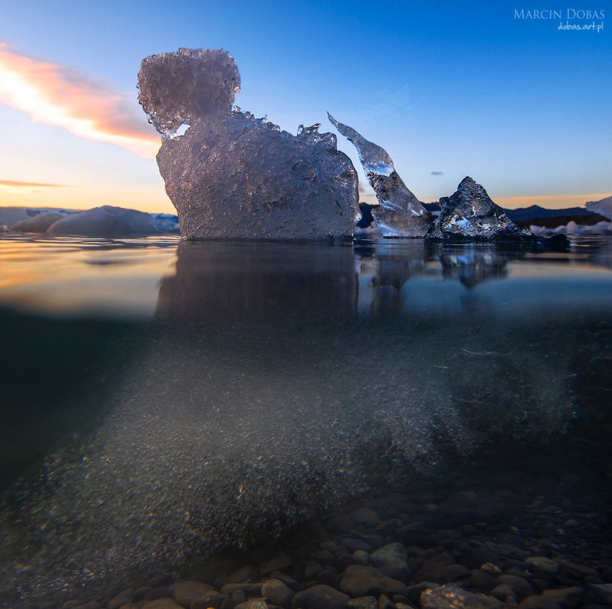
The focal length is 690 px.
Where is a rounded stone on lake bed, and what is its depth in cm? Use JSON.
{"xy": [369, 582], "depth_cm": 89.4}
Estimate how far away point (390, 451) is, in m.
0.99
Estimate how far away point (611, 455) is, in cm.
98.1
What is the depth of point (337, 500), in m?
0.95
